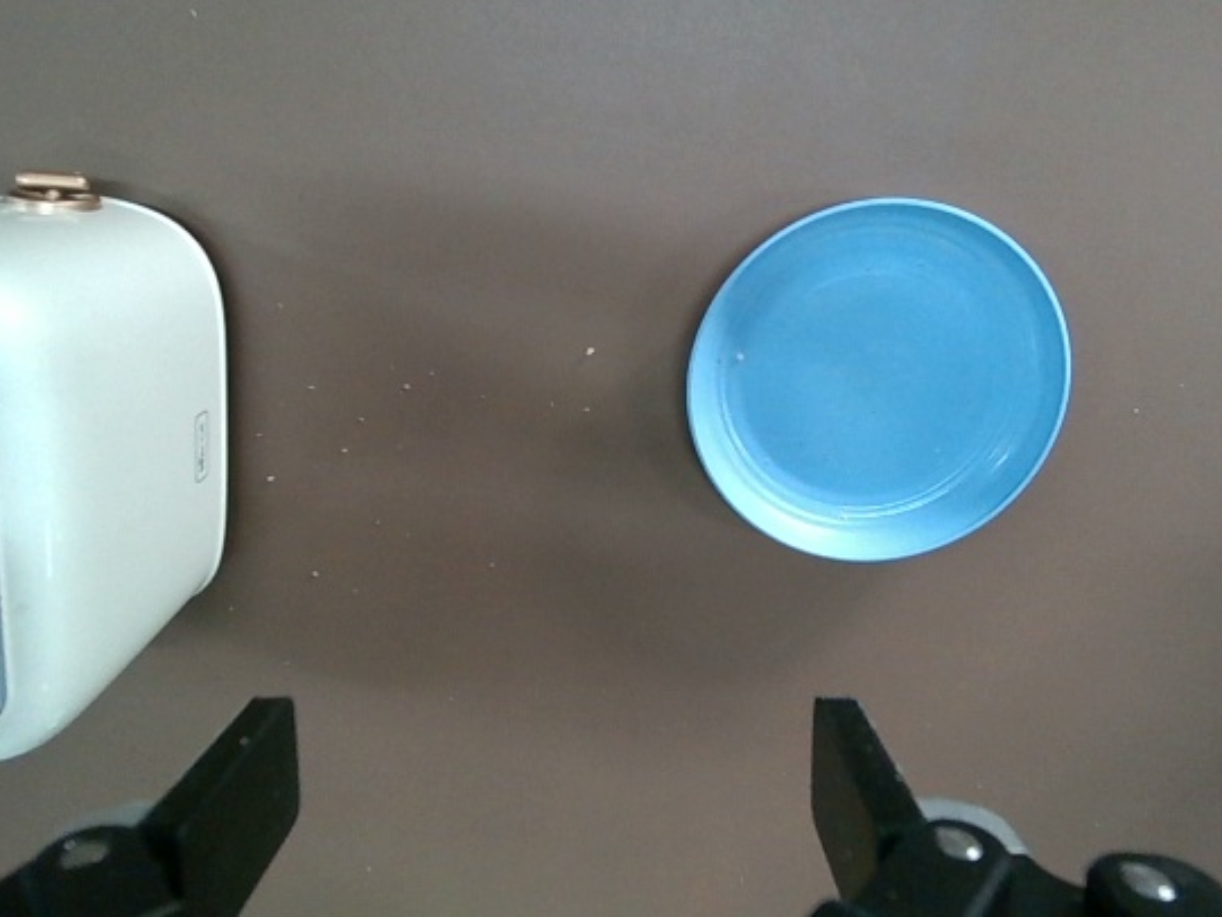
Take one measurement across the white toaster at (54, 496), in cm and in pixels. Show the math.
Actual size ≈ 24.9 cm
Edges: (54, 177), (54, 732)
Apparent size = 732 - 177 = 555 px
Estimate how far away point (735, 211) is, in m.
0.454
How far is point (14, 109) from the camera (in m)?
0.442
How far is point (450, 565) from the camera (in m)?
0.518
